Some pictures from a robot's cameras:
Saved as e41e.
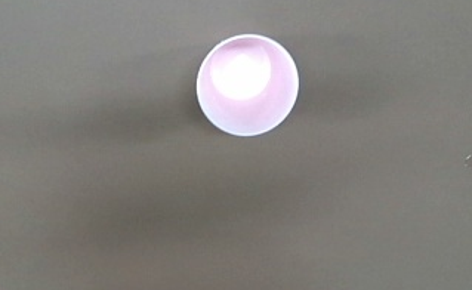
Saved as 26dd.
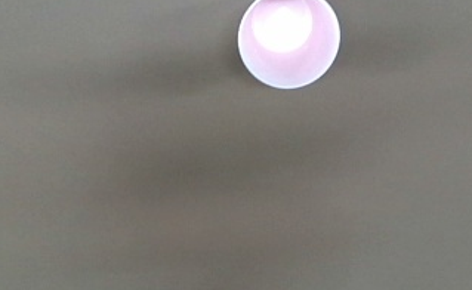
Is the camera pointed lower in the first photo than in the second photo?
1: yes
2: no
2
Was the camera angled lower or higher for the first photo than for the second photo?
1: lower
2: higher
2
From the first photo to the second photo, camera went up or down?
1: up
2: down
2
